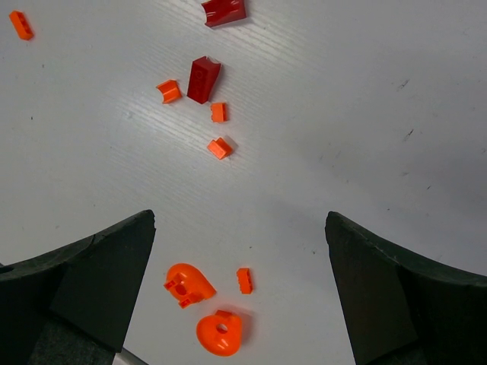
Are the gripper fingertips closer than 60 mm to the small orange brick at 221,148?
A: No
B: Yes
=> A
